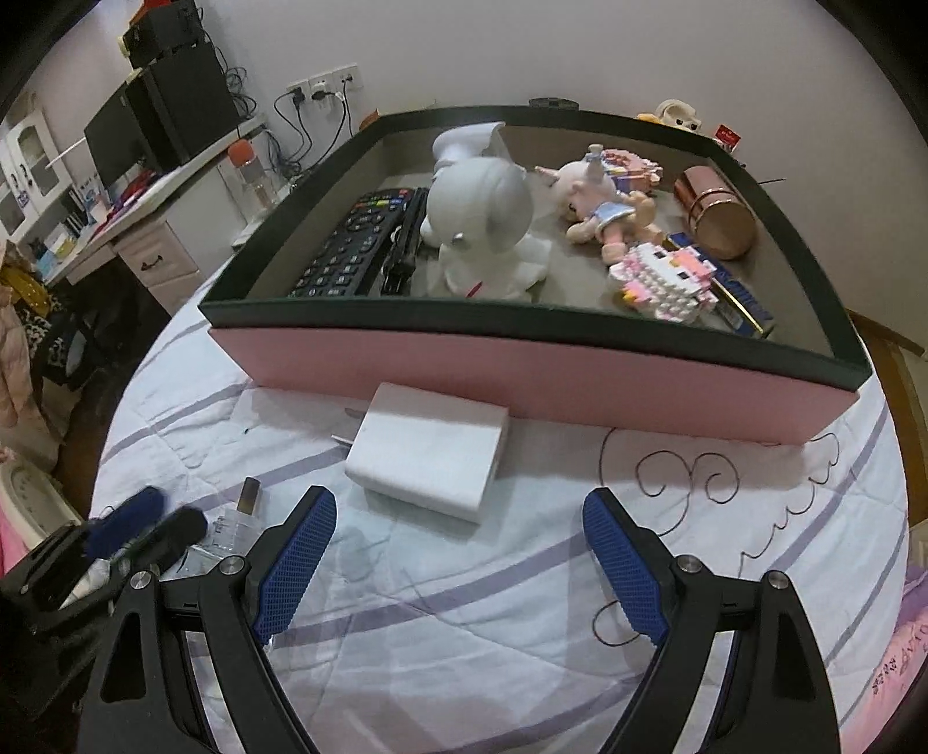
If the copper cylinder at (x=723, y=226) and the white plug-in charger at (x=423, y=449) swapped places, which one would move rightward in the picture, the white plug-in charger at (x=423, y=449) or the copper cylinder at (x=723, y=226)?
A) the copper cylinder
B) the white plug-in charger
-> B) the white plug-in charger
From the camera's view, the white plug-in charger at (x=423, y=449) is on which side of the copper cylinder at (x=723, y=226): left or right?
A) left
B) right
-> A) left
